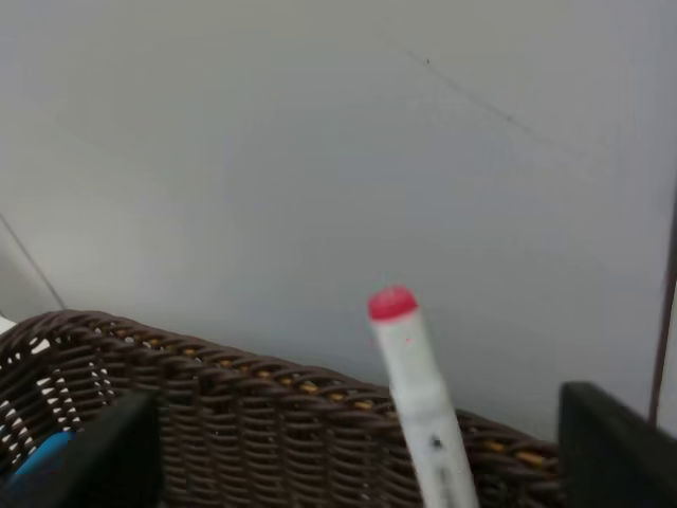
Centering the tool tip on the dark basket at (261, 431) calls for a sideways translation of 3.7 centimeters left.
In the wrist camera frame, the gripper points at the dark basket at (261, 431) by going down.
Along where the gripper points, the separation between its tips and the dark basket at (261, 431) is 16.5 centimeters.
